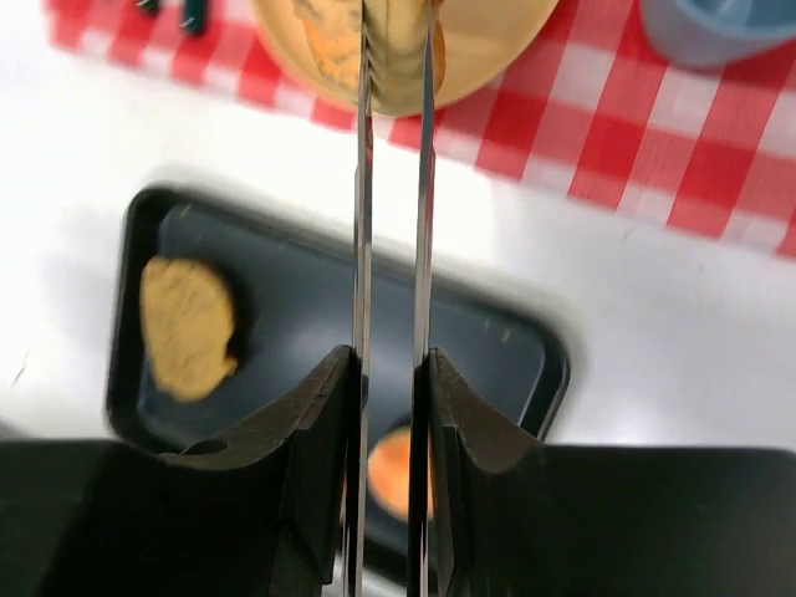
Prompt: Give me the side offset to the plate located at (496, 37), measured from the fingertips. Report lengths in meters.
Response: Best guess: 0.053 m right.

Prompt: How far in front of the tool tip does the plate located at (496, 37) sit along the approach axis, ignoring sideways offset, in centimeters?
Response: Something like 20.1 cm.

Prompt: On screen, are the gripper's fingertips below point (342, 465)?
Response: No.

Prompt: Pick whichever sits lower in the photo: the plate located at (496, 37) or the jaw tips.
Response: In the photo, the jaw tips appear lower than the plate located at (496, 37).

